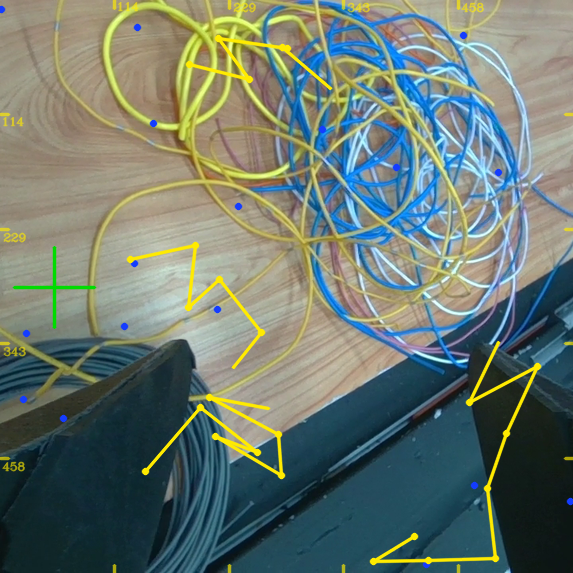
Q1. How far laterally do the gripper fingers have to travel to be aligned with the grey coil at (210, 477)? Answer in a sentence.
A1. The left/right gap between the gripper fingers and the grey coil at (210, 477) measures 52 mm to the left.

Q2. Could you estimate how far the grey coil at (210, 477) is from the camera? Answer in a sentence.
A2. From the lens, the grey coil at (210, 477) is about 223 mm away.

